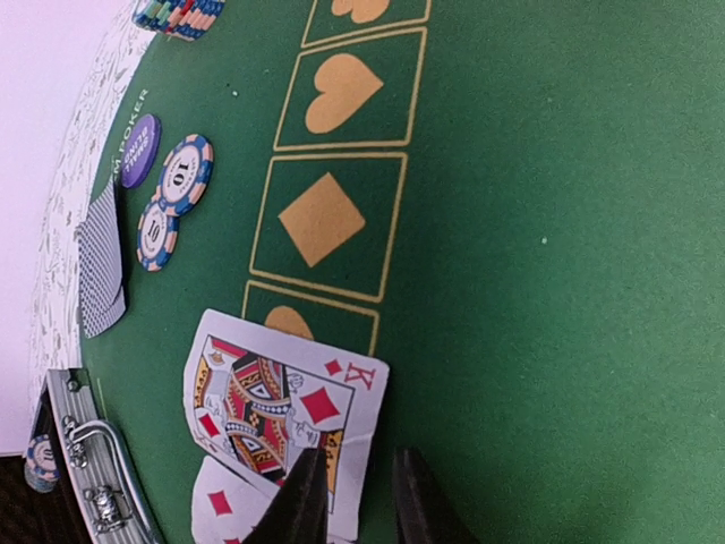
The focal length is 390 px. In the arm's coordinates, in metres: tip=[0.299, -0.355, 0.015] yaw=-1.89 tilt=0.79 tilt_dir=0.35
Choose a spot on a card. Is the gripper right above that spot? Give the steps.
Card: pixel (270, 393)
Spot straight below the gripper: (372, 456)
Offset right in the picture: about -0.037 m
Offset up in the picture: about 0.014 m
Picture right, in the arm's axes = (cos(yaw), sin(yaw)) = (cos(-1.89), sin(-1.89)) = (-0.314, -0.949)
Picture up, in the arm's axes = (-sin(yaw), cos(yaw)) = (0.949, -0.314)
Move = offset right * picture right + offset up * picture up = -0.037 * (-0.314, -0.949) + 0.014 * (0.949, -0.314) = (0.025, 0.031) m
Goal = tip + move = (0.299, -0.355) + (0.025, 0.031) = (0.324, -0.324) m
Distance to move = sqrt(0.025^2 + 0.031^2) = 0.040 m
Lined up (within 0.02 m)? 0.040 >= 0.02, so no
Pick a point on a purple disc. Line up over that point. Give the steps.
Purple disc: pixel (142, 146)
Spot straight below the gripper: (372, 456)
Offset right in the picture: about -0.153 m
Offset up in the picture: about 0.136 m
Picture right, in the arm's axes = (cos(yaw), sin(yaw)) = (cos(-1.89), sin(-1.89)) = (-0.314, -0.949)
Picture up, in the arm's axes = (-sin(yaw), cos(yaw)) = (0.949, -0.314)
Move = offset right * picture right + offset up * picture up = -0.153 * (-0.314, -0.949) + 0.136 * (0.949, -0.314) = (0.177, 0.102) m
Goal = tip + move = (0.299, -0.355) + (0.177, 0.102) = (0.476, -0.253) m
Distance to move = sqrt(0.177^2 + 0.102^2) = 0.204 m
Lined up before the move (within 0.02 m)? 0.204 >= 0.02, so no
